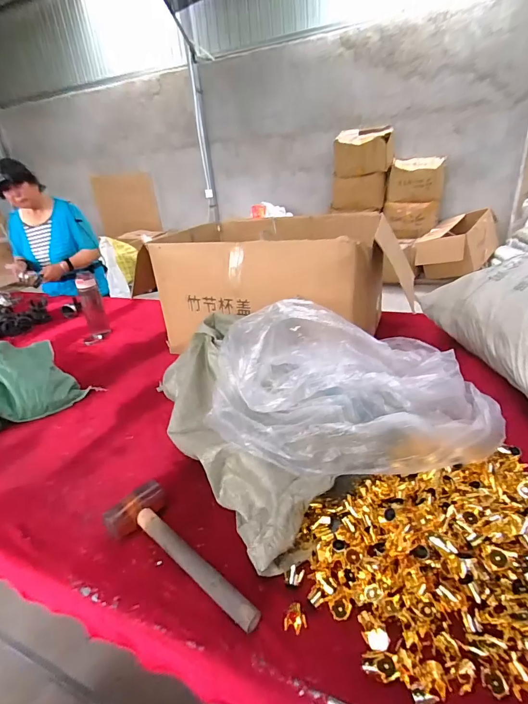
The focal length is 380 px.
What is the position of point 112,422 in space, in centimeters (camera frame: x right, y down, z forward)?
(-37.4, 17.5, 93.0)

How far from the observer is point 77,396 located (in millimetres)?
1096

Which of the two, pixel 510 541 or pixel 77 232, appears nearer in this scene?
pixel 510 541

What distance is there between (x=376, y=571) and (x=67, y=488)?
57.5 cm

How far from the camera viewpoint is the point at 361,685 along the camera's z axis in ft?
1.408

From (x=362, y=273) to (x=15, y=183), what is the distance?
1885mm

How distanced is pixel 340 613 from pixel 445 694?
131 millimetres

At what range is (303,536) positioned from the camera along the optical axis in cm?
59.7

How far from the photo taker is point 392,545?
0.534 metres

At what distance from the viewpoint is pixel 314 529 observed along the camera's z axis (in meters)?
0.601

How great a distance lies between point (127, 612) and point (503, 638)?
494 millimetres

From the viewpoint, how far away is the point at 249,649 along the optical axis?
476 mm

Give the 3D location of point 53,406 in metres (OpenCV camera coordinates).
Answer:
(-0.583, 0.151, 1.045)

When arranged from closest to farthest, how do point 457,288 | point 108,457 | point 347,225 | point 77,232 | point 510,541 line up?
point 510,541, point 108,457, point 457,288, point 347,225, point 77,232

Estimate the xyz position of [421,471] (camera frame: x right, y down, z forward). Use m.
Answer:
(0.278, 0.211, 0.666)

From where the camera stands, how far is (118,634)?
0.556 metres

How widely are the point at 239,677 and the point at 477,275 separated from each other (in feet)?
3.509

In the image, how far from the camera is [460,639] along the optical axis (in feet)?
1.500

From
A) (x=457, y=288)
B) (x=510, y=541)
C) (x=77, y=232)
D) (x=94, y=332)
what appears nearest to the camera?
(x=510, y=541)

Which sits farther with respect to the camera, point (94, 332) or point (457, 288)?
point (94, 332)

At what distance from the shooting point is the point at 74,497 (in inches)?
27.90

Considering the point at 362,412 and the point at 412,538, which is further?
the point at 362,412

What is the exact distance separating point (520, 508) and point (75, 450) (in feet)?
2.749
